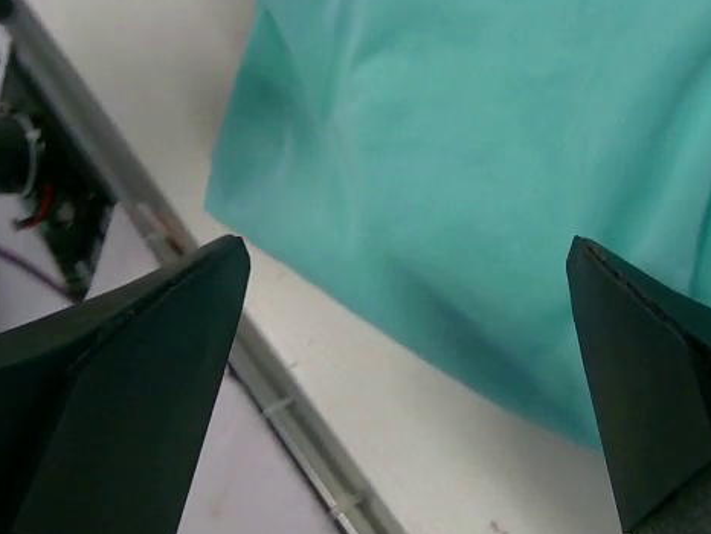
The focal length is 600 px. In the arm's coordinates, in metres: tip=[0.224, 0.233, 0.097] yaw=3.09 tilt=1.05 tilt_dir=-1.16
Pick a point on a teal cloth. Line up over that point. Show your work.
Teal cloth: pixel (525, 45)
Spot straight below the gripper: (545, 233)
Error right in the picture ~ -0.005 m
Error up in the picture ~ 0.067 m
Picture right, in the arm's axes = (cos(yaw), sin(yaw)) = (cos(3.09), sin(3.09)) = (-0.999, 0.052)
Picture up, in the arm's axes = (-sin(yaw), cos(yaw)) = (-0.052, -0.999)
Move = error right * picture right + error up * picture up = -0.005 * (-0.999, 0.052) + 0.067 * (-0.052, -0.999) = (0.002, -0.067) m
New position = tip + move = (0.224, 0.233) + (0.002, -0.067) = (0.226, 0.166) m
Length of the move = sqrt(0.002**2 + (-0.067)**2) = 0.067 m
Already lined up (within 0.02 m)? 0.067 >= 0.02, so no
